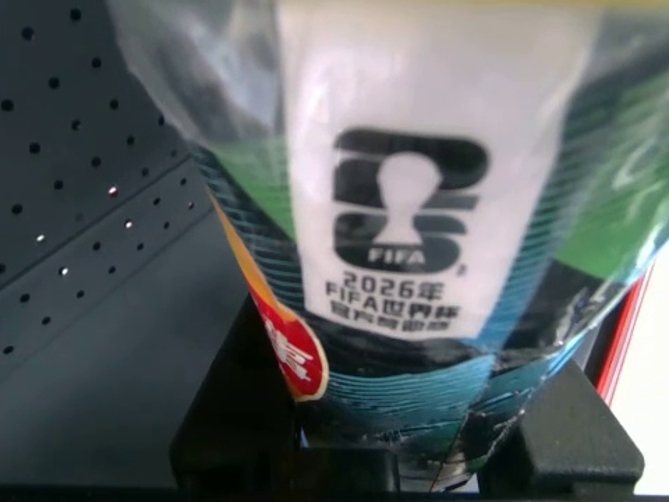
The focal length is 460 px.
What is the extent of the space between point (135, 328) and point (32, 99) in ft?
0.508

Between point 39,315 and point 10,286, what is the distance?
0.030 meters

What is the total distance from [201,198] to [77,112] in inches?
4.63

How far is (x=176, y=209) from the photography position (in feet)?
1.107

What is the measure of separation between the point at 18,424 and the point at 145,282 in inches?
4.46

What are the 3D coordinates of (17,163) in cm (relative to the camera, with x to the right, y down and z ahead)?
(-16.1, -4.4, 23.1)

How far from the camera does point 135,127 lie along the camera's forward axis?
28.0 cm

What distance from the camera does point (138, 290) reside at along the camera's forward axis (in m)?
0.326

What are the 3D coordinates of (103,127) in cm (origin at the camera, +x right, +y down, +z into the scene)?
(-13.3, -7.1, 26.3)

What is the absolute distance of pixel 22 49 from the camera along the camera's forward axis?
21.2cm

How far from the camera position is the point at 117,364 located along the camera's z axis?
0.969 feet

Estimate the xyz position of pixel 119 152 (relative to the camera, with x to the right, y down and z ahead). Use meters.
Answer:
(-0.131, -0.060, 0.278)

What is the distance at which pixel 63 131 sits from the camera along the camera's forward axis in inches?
9.62

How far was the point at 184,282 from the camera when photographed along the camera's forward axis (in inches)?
13.24

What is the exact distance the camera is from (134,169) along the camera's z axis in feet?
0.957

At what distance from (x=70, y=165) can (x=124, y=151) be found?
3.4cm

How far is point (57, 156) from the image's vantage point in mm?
247

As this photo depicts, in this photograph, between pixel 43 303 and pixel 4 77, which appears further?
pixel 43 303

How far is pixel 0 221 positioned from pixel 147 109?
0.102 meters

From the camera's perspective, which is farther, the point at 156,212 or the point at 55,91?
the point at 156,212

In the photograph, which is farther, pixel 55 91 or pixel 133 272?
pixel 133 272
